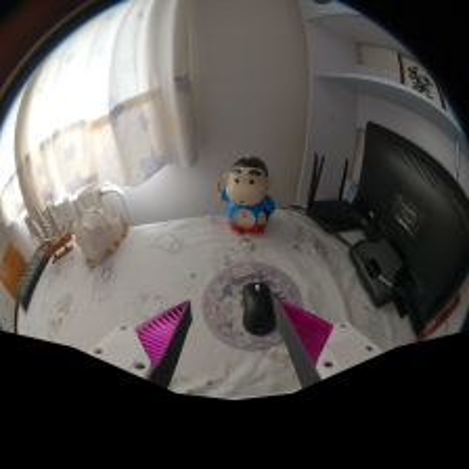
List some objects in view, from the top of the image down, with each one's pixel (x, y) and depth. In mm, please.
- cartoon boy figurine: [248, 183]; 428 mm
- black wireless router: [340, 214]; 584 mm
- round purple mouse pad: [222, 298]; 399 mm
- black computer mouse: [258, 306]; 347 mm

